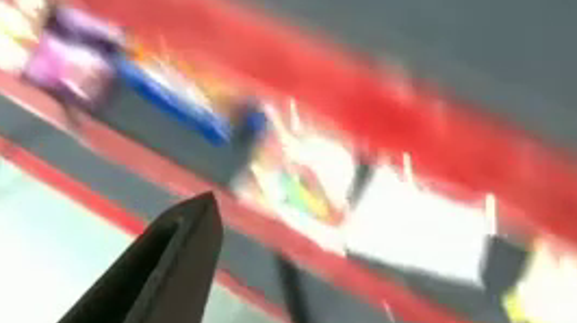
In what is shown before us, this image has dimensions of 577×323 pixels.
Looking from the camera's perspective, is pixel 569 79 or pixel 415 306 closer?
pixel 569 79

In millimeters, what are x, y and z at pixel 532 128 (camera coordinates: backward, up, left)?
(-252, 12, -88)

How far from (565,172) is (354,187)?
1.505 feet

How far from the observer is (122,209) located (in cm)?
125.5

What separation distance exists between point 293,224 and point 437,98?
458 millimetres

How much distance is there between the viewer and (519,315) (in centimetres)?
61.1

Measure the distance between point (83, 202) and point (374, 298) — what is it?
76.1 centimetres

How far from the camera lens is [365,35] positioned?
0.287m

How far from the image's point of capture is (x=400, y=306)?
2.246 ft

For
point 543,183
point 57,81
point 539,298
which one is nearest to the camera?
point 543,183

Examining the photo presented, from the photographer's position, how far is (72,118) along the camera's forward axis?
2.864 ft

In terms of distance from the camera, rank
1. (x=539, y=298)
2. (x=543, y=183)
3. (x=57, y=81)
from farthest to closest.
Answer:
(x=57, y=81), (x=539, y=298), (x=543, y=183)

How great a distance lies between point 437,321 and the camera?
66.0 cm

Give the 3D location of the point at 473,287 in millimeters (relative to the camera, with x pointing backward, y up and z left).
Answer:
(-642, -118, -172)

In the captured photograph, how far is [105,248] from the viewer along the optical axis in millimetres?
1364

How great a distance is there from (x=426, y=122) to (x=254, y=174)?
48.4cm

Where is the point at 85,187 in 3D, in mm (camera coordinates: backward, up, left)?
(-1288, -50, 333)

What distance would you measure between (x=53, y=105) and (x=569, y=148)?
0.737 m

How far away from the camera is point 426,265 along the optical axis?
657mm

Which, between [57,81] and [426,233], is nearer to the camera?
[426,233]

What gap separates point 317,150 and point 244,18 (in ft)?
1.330

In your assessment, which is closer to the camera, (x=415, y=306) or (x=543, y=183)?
(x=543, y=183)

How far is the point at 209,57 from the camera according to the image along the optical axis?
339mm
